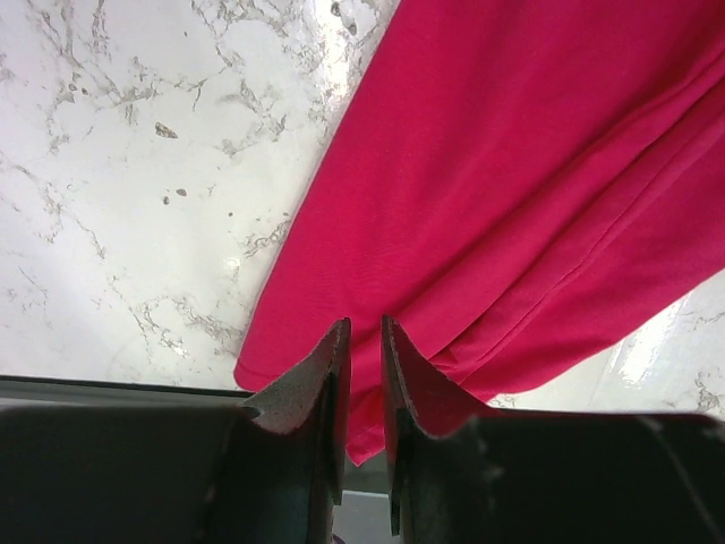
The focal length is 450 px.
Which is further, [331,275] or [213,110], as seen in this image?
[331,275]

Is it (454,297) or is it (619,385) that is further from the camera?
(619,385)

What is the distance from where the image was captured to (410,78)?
17.7cm

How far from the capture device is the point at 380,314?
268mm

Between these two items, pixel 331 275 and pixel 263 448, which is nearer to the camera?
pixel 263 448

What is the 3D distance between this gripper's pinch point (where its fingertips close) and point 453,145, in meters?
0.09

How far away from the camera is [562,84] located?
17.0cm

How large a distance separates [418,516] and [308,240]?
0.616 feet

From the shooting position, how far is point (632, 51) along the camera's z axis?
15.9cm

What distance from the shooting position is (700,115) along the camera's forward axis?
0.16m

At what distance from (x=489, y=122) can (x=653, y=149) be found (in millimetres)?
64

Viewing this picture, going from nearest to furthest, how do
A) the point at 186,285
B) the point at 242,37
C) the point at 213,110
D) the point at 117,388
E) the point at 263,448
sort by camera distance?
the point at 263,448, the point at 242,37, the point at 213,110, the point at 186,285, the point at 117,388

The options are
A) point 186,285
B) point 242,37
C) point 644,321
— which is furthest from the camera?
point 186,285

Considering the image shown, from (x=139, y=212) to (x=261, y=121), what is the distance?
0.318 feet

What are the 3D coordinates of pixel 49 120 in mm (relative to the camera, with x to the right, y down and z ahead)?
(-157, -75, 215)

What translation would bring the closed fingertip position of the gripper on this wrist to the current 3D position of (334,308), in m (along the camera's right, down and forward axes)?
(-0.019, 0.003, 0.121)

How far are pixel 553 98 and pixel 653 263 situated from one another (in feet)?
0.32

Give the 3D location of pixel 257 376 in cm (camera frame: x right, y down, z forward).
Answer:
(-7.7, 7.2, 30.8)

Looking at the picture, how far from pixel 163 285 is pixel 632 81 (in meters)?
0.27

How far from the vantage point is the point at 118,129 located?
0.21 metres

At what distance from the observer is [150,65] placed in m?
0.19

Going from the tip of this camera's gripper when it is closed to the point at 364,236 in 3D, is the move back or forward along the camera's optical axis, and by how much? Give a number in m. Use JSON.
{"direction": "forward", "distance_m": 0.083}

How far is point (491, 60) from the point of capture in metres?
0.17

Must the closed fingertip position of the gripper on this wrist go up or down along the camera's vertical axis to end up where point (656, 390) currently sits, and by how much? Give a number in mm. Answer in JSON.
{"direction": "down", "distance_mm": 59}

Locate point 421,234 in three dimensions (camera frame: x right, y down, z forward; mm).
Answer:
(27, -20, 227)

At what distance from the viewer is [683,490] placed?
0.099 ft

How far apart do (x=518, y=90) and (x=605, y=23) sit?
35 millimetres
